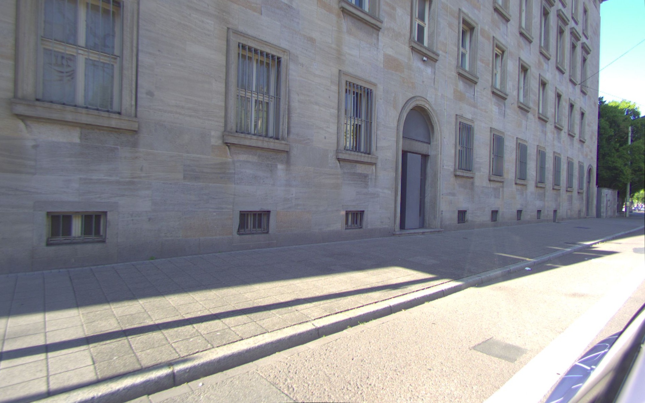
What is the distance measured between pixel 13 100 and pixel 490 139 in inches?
657

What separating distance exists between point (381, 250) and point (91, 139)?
21.1 ft

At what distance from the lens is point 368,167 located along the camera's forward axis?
1023 cm

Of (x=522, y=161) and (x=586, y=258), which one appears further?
(x=522, y=161)

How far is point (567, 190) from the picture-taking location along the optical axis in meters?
24.1

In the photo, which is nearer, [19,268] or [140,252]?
[19,268]

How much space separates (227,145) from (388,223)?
5925 mm

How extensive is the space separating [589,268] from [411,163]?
5945mm

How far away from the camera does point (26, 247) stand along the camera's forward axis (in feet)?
16.9

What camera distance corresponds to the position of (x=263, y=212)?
7962 mm

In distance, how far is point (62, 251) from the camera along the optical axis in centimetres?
542

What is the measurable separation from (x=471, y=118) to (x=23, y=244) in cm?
1498

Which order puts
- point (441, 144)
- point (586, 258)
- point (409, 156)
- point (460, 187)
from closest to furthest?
point (586, 258) → point (409, 156) → point (441, 144) → point (460, 187)

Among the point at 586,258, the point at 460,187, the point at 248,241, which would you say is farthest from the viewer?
the point at 460,187

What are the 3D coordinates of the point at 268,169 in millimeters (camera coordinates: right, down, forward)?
(-1181, -654, 7926)

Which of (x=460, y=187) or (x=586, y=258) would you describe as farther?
(x=460, y=187)

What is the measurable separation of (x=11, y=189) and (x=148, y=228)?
79.1 inches

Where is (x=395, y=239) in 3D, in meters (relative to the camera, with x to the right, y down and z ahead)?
(2.37, 1.22, 10.15)

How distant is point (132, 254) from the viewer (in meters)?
6.09

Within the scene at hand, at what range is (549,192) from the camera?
70.5 feet

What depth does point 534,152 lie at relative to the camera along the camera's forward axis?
1958 centimetres

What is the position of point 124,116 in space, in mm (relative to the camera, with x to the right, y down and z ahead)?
(-3407, -1370, 5857)

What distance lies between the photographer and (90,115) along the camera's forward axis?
556 cm
